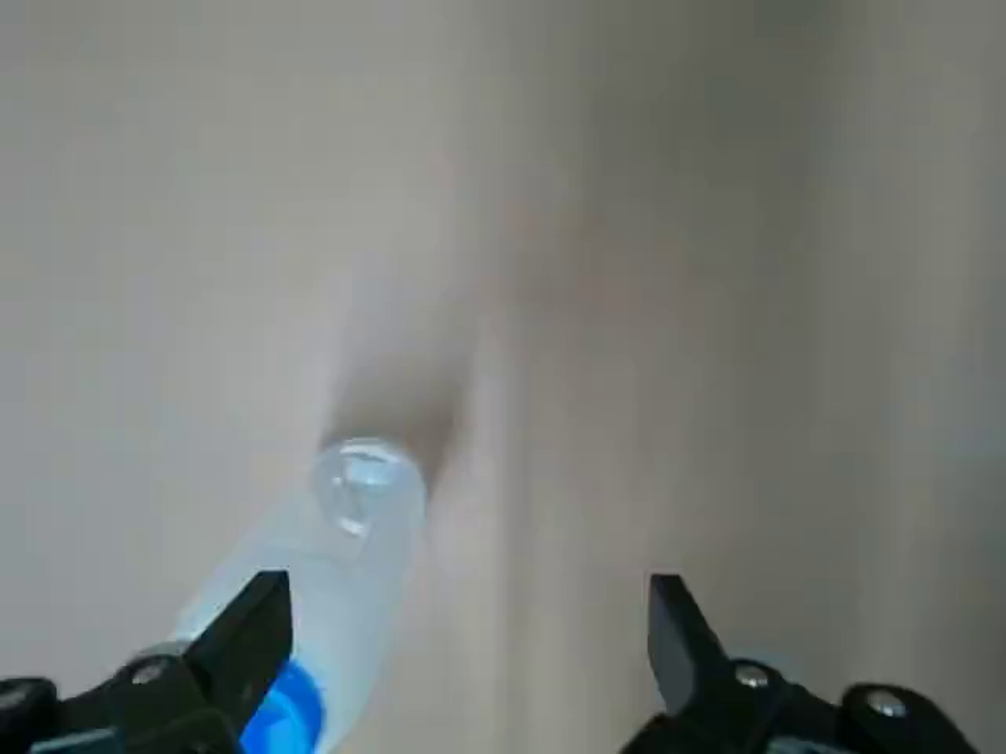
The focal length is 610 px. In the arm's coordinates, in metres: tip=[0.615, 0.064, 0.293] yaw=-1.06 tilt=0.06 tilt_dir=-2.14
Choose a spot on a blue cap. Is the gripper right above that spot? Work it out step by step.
Blue cap: at (285, 726)
Where the gripper would land: (490, 386)
Error right in the image ≈ -0.072 m
Error up in the image ≈ -0.082 m
Image right, in the arm's axes = (cos(yaw), sin(yaw)) = (cos(-1.06), sin(-1.06)) = (0.489, -0.872)
Image up, in the arm's axes = (-sin(yaw), cos(yaw)) = (0.872, 0.489)
Move = error right × image right + error up × image up = -0.072 × (0.489, -0.872) + (-0.082) × (0.872, 0.489) = (-0.107, 0.023) m
New position = tip + move = (0.615, 0.064) + (-0.107, 0.023) = (0.508, 0.087) m
Length of the move = √((-0.107)² + 0.023²) = 0.109 m
Lined up (within 0.02 m)? 0.109 ≥ 0.02, so no
